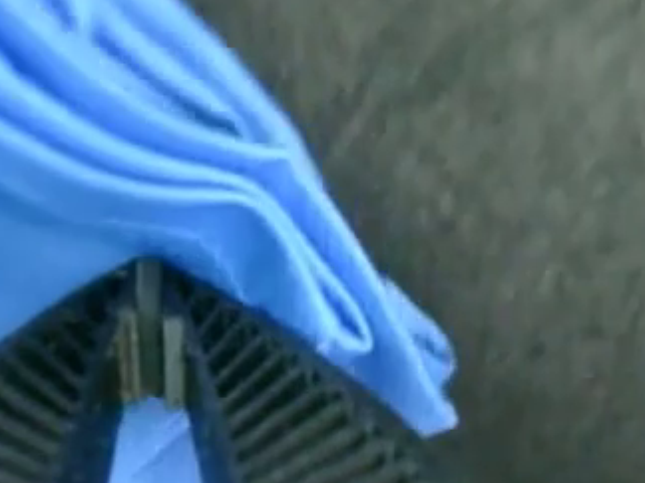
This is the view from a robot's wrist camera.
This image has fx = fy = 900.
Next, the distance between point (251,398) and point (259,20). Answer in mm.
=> 51 mm
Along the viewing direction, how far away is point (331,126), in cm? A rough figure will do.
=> 13 cm
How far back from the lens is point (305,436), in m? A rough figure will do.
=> 0.10 m
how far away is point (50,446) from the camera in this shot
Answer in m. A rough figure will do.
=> 0.09 m
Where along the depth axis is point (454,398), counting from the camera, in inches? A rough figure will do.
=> 5 in
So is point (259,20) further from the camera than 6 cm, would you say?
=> Yes
